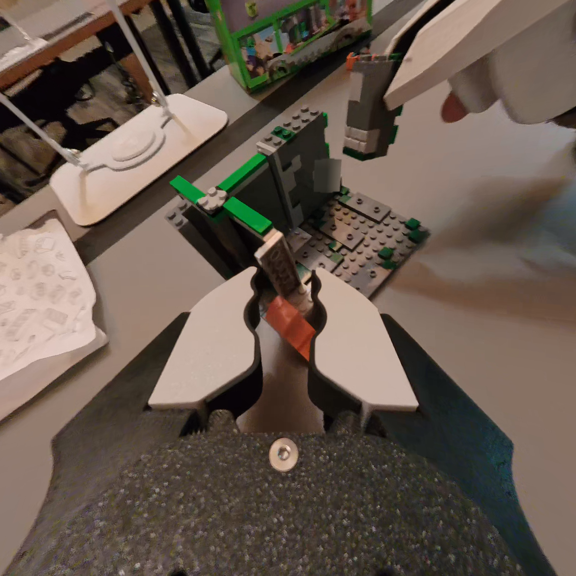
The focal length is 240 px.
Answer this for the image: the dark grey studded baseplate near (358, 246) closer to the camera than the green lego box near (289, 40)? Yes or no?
Yes.

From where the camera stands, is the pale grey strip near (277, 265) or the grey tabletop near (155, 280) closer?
The pale grey strip.

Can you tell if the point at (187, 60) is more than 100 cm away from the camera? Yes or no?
Yes.

